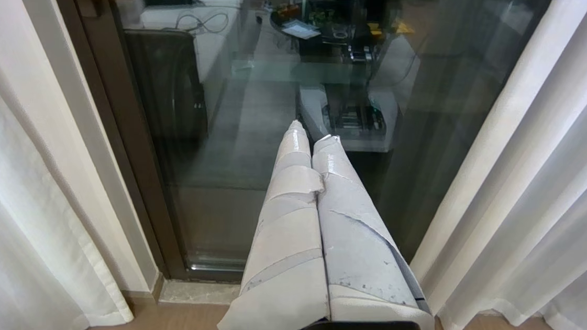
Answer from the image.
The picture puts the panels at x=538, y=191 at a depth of 74 centimetres.
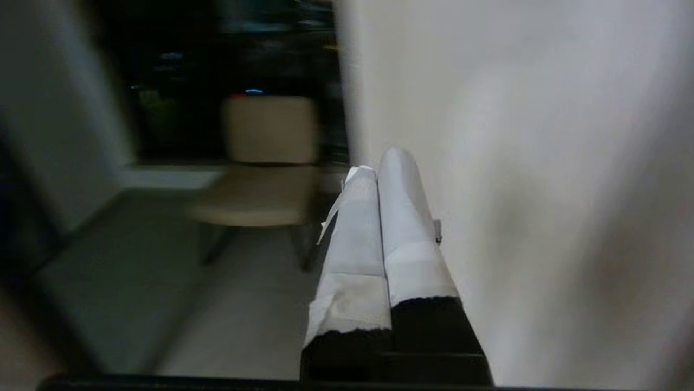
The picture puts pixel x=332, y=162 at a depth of 234 centimetres.
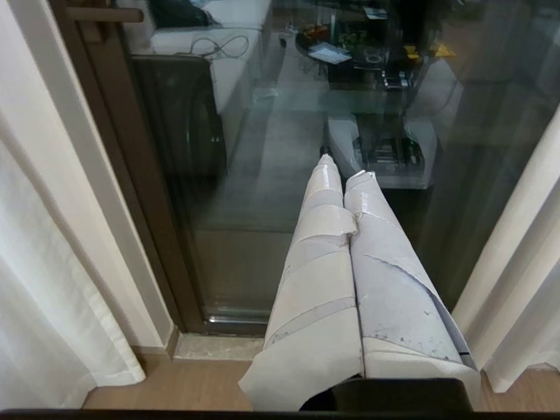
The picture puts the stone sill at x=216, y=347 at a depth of 132 centimetres.
